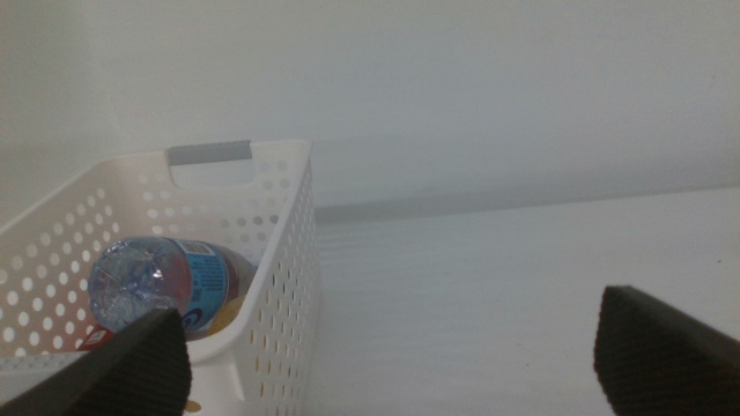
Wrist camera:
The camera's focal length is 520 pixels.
### Figure out the distance from the fingertips to the dustbin at 283,266. (Unit: inches)
The distance separating the dustbin at 283,266 from the fingertips is 7.7 inches.

